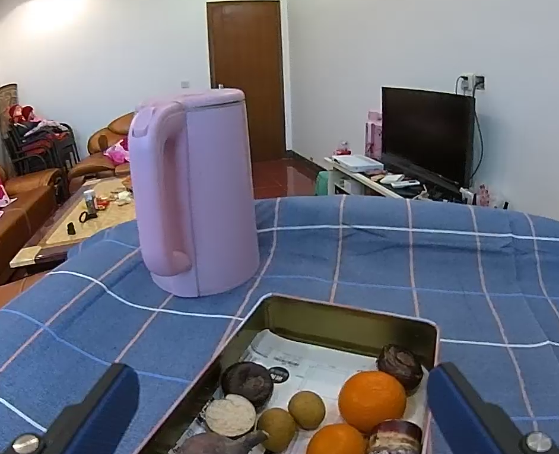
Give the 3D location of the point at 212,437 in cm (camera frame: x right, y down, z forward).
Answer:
(-3.7, 11.4, 17.2)

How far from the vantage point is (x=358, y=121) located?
9.179 feet

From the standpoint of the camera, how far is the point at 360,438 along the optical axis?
0.18 meters

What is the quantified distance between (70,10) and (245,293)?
451.2 cm

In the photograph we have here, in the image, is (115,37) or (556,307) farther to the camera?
(115,37)

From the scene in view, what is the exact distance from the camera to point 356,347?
0.968 feet

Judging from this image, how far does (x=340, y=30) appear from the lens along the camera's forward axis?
2776 mm

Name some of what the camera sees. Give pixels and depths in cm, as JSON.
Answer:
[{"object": "pink rectangular tin", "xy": [195, 394], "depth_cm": 21.4}, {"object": "tall pink kettle", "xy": [195, 190], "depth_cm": 35.2}, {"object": "television", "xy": [426, 134], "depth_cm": 177.0}]

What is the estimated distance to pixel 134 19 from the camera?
3453mm

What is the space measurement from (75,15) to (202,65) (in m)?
1.73

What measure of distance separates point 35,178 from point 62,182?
294 millimetres

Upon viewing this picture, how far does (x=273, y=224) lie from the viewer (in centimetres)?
49.5

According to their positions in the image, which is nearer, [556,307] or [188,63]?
[556,307]

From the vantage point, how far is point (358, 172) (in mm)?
2124

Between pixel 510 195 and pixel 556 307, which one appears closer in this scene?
pixel 556 307

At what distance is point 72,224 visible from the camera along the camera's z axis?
1601mm

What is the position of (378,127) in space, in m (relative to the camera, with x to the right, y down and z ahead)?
(0.644, -0.666, 2.273)
